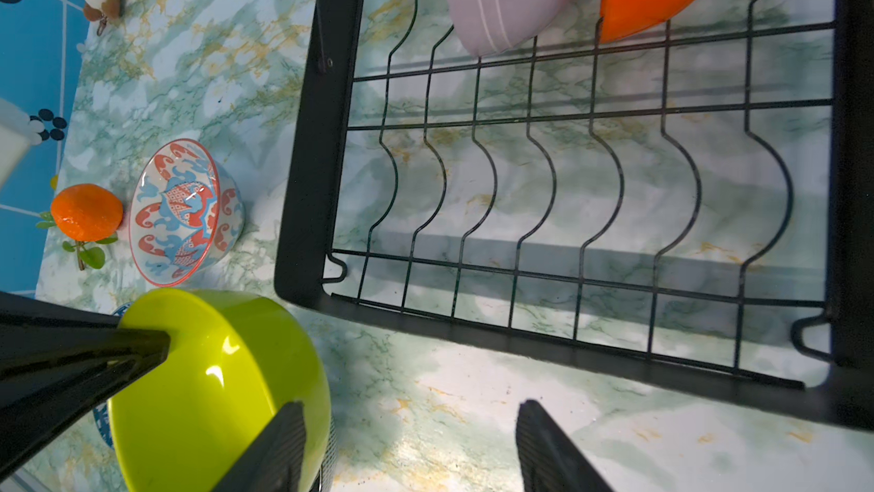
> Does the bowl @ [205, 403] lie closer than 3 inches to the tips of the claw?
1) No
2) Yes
1
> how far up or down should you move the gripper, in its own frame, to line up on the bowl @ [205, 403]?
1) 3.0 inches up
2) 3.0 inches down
2
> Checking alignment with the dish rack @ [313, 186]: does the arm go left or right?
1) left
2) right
1
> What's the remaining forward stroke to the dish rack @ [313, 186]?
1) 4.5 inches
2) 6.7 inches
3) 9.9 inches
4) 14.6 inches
2
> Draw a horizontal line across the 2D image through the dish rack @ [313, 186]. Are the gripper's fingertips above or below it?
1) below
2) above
1
